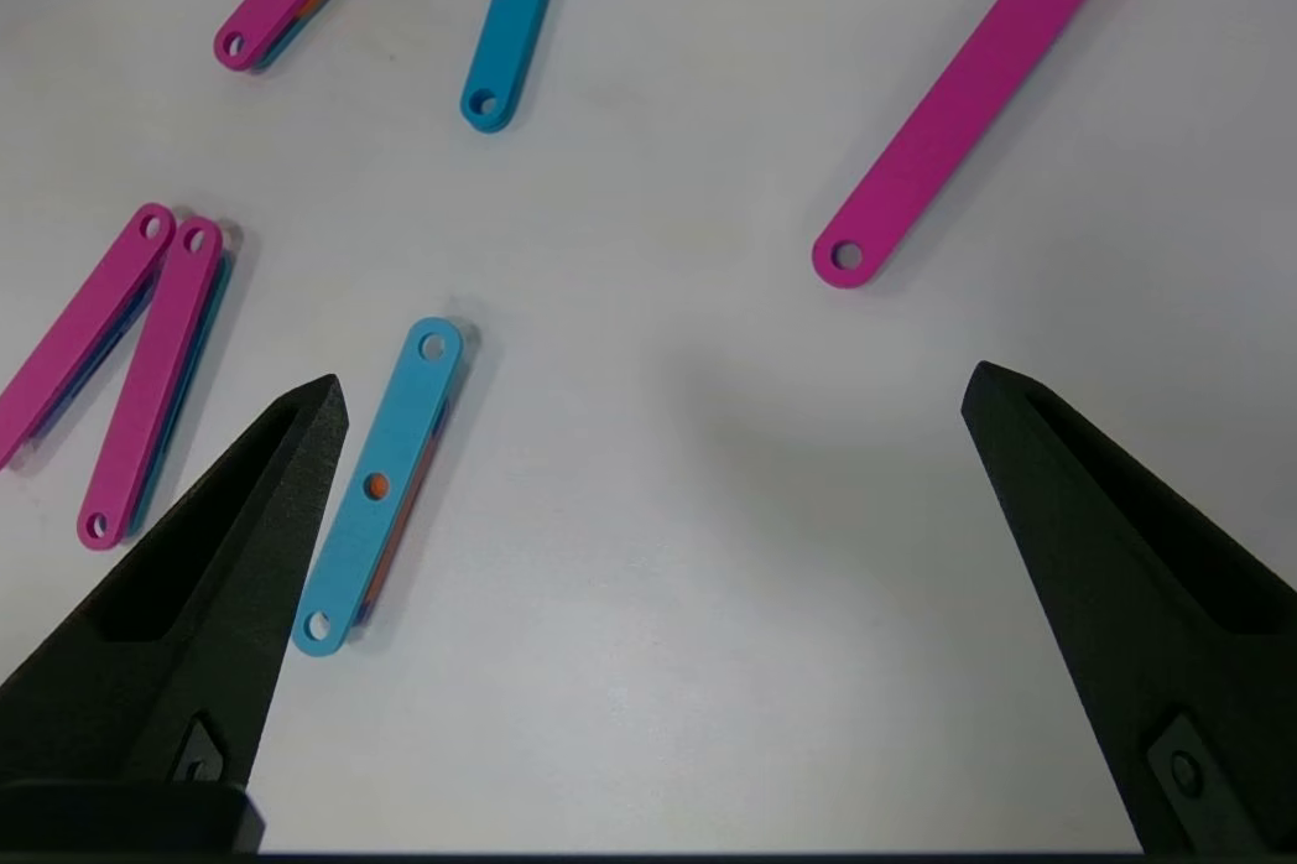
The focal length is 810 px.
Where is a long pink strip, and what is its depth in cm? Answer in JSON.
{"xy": [188, 274], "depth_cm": 29.6}
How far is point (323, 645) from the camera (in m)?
0.263
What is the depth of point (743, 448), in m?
0.249
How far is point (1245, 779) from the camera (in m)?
0.069
